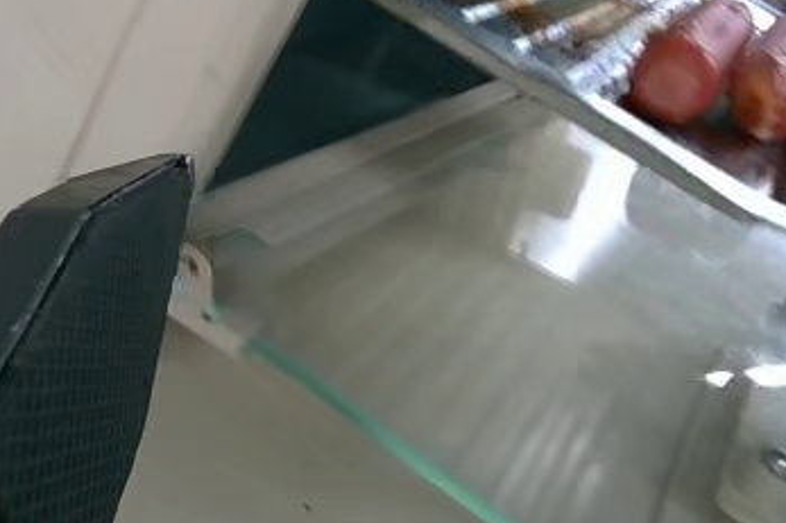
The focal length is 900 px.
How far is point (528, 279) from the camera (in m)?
0.310
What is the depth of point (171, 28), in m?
0.162
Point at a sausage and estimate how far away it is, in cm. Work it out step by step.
Position in the image: (682, 73)
Edges: (650, 38), (727, 76)
Apparent span = √((727 - 650)² + (76 - 38)²) = 86 px
True span ≈ 2.2 cm
Distance = focal length × true span / apparent span = 900 × 2.2 / 86 = 23.0 cm
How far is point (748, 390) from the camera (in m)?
0.302
